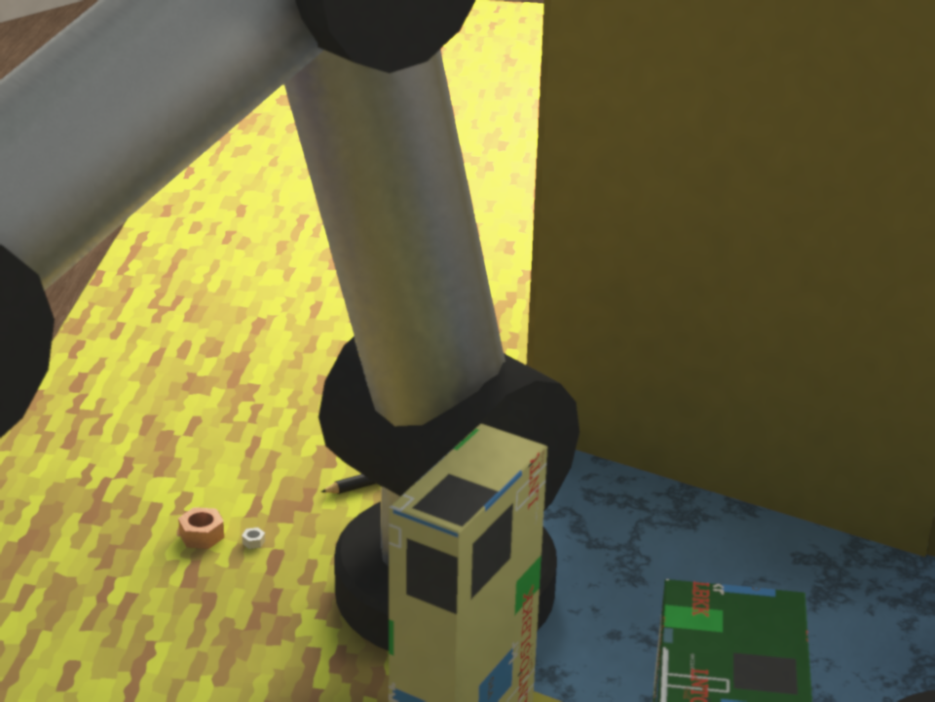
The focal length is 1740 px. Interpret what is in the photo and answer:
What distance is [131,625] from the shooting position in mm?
1049

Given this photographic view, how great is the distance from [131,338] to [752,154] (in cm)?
53.0

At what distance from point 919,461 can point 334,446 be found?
14.60 inches

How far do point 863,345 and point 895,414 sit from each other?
1.97 inches

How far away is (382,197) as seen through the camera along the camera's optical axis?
33.93 inches

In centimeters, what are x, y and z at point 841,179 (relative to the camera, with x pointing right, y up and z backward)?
(22.3, 10.2, -103.6)

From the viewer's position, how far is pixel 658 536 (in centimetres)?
113.8

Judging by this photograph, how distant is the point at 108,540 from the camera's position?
1.121 metres

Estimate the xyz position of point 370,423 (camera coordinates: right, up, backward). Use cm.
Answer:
(-5.5, -4.1, -98.9)

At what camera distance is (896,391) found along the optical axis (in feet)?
3.549

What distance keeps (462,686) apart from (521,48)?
3.756ft

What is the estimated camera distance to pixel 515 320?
138.2 cm

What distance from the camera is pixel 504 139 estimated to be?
5.537 feet

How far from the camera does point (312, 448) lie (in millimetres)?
1219

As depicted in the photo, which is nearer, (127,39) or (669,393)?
(127,39)

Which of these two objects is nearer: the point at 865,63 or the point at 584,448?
the point at 865,63

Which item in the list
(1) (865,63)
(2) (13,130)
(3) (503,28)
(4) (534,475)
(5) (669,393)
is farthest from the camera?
(3) (503,28)

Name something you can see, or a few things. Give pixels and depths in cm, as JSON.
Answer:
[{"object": "nut", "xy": [253, 538], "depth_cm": 111.5}]
